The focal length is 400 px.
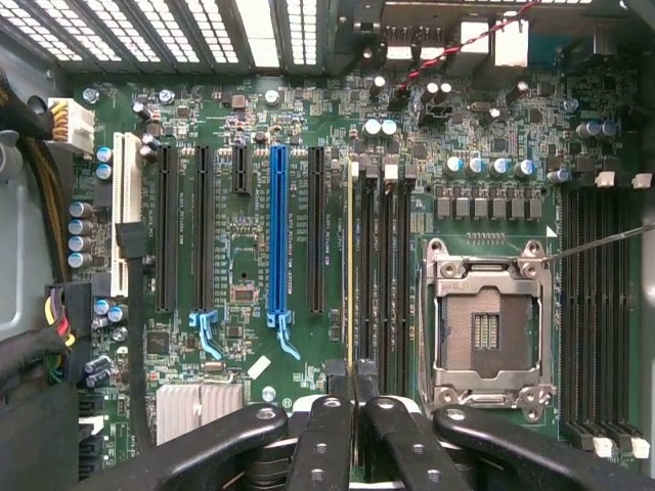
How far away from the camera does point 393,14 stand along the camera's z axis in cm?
20.0

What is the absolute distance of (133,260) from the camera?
0.675 ft

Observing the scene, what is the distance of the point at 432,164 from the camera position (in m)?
0.228

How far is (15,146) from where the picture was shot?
0.188m

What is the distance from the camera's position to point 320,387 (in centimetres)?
22.5

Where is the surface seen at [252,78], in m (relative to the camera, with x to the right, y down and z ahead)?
(-0.042, -0.097, 0.226)

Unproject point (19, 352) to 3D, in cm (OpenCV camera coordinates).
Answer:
(-12.1, 4.0, 15.8)

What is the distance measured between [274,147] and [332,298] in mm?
88

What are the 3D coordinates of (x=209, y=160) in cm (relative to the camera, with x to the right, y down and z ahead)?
(-6.3, -4.9, 21.8)

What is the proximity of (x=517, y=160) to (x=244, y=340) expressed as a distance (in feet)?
0.609

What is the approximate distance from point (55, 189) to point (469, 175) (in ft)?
0.731

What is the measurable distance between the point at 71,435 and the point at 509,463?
0.651ft

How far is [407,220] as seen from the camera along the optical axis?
22.5cm

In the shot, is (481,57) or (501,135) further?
(501,135)

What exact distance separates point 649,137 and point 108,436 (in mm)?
349

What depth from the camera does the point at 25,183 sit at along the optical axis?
0.197 metres

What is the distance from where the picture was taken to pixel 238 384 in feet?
0.736

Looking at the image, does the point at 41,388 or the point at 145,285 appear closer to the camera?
the point at 41,388

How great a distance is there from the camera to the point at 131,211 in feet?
0.694

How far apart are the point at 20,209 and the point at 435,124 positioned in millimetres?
220
